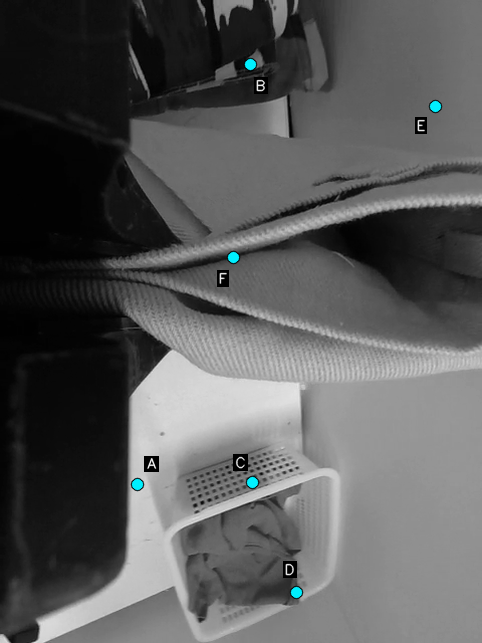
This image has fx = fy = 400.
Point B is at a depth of 12.1 inches.
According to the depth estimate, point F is 3.8 inches from the camera.
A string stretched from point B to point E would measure 5.7 inches.
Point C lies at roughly 21.9 inches from the camera.
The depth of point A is 23.4 inches.
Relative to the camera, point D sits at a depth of 27.5 inches.
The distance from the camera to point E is 9.7 inches.
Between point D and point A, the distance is 14.5 inches.
